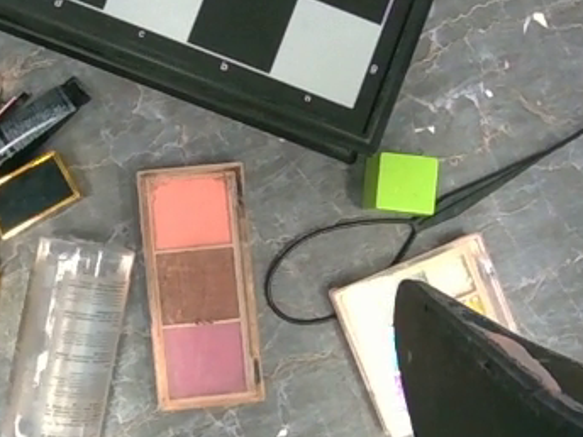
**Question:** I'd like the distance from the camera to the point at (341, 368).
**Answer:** 336 millimetres

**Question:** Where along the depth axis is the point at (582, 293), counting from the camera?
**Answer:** 355 millimetres

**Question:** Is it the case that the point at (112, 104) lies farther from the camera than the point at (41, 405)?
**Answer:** Yes

